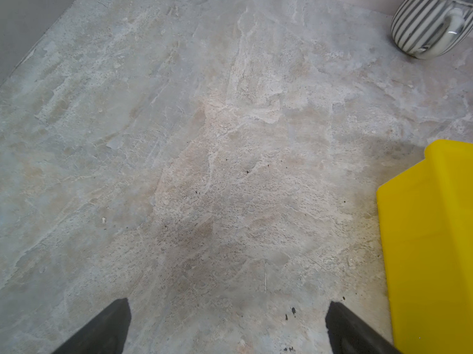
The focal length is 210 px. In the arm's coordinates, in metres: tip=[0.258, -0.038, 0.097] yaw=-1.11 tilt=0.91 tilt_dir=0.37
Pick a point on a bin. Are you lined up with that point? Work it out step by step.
Bin: at (459, 249)
Spot straight below the gripper: (216, 299)
Gap right in the picture ≈ 0.163 m
Gap up in the picture ≈ 0.027 m
Picture right, in the arm's axes = (cos(yaw), sin(yaw)) = (cos(-1.11), sin(-1.11)) = (0.445, -0.896)
Picture up, in the arm's axes = (-sin(yaw), cos(yaw)) = (0.896, 0.445)
Move = gap right × picture right + gap up × picture up = 0.163 × (0.445, -0.896) + 0.027 × (0.896, 0.445) = (0.097, -0.134) m
Target = tip + move = (0.258, -0.038) + (0.097, -0.134) = (0.355, -0.172) m
Length of the move = √(0.097² + (-0.134)²) = 0.165 m
Lined up (within 0.02 m)? 0.165 ≥ 0.02, so no
